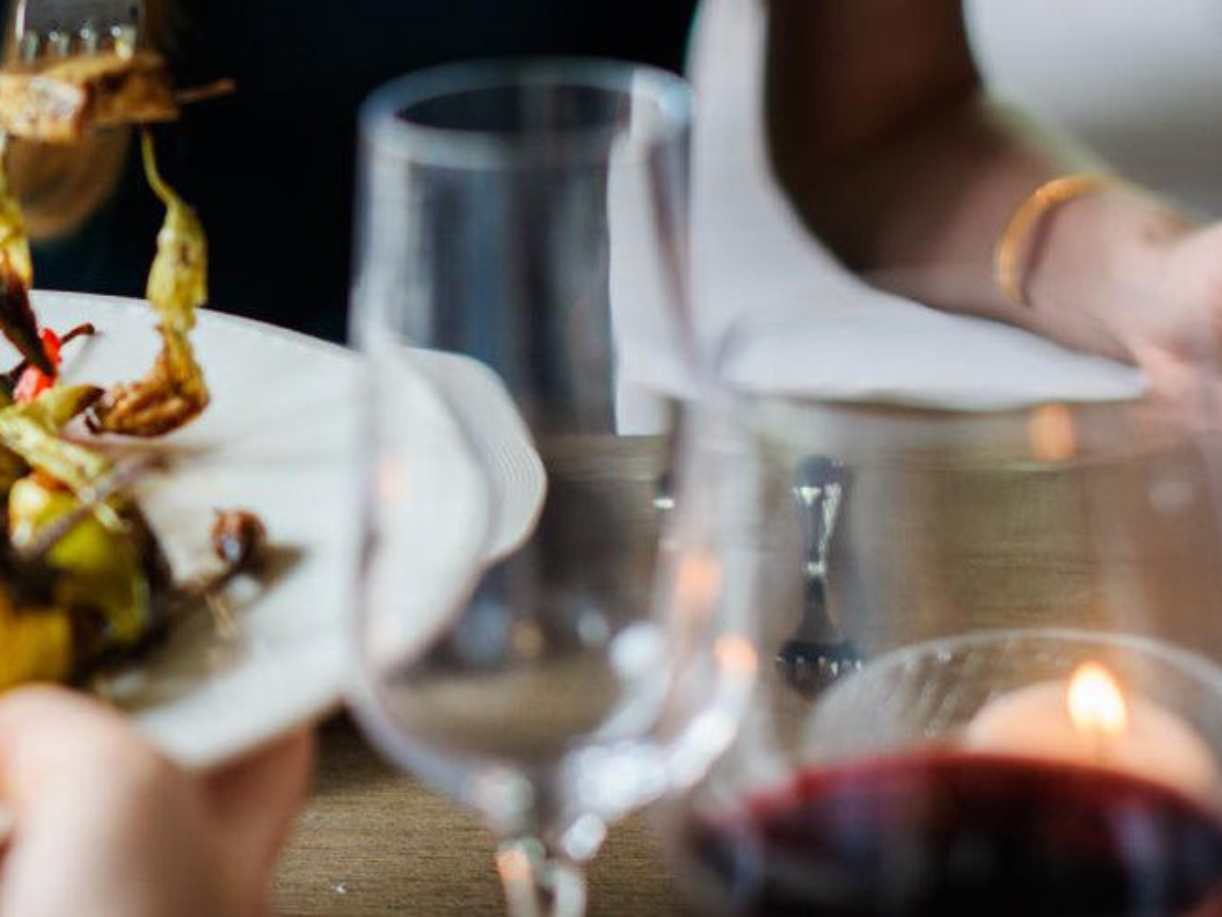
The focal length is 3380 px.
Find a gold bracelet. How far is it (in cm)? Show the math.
Pixel: (1030, 225)
Edges: (995, 283), (1077, 174)
Span in the image = √((1077 - 995)² + (283 - 174)²) = 136 px
Actual span ≈ 4.8 cm
Distance = focal length × actual span / span in the image = 3380 × 4.8 / 136 = 119.3 cm
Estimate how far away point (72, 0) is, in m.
0.874
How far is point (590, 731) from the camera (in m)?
0.640
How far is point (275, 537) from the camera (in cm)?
79.2
